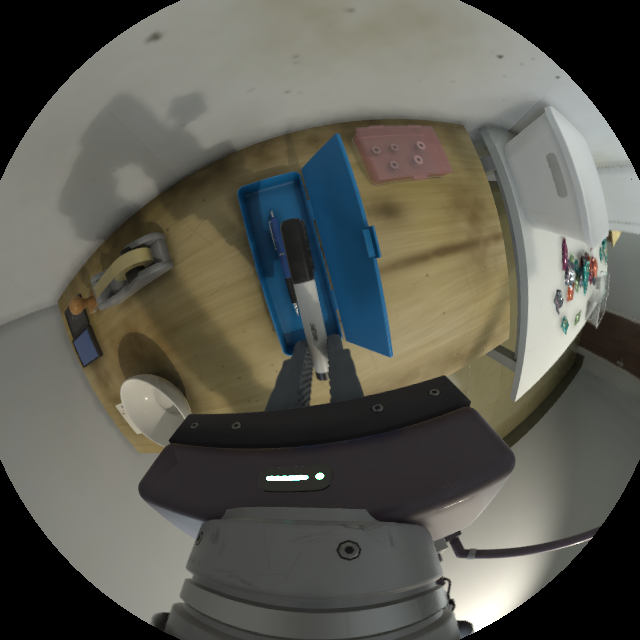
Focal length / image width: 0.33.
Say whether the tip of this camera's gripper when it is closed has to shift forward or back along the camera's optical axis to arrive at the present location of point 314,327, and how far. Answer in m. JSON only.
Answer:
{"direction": "back", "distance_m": 0.019}

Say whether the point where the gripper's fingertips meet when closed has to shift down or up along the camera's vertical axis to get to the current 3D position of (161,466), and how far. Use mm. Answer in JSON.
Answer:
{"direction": "down", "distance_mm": 22}

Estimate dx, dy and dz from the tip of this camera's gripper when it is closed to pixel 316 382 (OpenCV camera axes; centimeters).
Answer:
(-0.5, 7.1, 13.3)

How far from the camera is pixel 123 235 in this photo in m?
0.222

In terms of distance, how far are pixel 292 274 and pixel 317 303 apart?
0.097ft

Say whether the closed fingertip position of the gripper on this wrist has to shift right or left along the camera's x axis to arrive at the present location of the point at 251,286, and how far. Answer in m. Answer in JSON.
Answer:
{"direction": "left", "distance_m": 0.092}

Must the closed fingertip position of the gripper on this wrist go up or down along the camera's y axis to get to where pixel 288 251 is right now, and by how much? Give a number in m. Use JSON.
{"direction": "up", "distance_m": 0.077}

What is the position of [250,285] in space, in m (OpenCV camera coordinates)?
(-0.093, -0.046, 0.270)

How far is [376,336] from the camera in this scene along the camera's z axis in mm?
208

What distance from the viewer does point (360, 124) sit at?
215 mm

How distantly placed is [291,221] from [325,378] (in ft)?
0.428

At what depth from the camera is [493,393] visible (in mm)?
1379

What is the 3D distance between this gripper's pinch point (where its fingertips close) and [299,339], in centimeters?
11.2

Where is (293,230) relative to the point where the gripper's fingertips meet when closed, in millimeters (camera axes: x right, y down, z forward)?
(-19, -91, -41)

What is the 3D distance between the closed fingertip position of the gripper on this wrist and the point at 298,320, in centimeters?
10.9

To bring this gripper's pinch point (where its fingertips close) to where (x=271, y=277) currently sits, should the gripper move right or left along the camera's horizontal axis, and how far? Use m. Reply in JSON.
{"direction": "left", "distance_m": 0.063}

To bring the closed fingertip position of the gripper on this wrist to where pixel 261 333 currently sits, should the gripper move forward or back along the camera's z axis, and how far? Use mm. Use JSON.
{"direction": "forward", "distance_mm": 105}

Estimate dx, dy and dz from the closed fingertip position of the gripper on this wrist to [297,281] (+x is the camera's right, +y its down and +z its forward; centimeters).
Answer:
(-1.7, -5.5, -2.9)

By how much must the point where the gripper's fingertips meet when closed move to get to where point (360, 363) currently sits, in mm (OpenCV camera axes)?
(62, 40, 131)
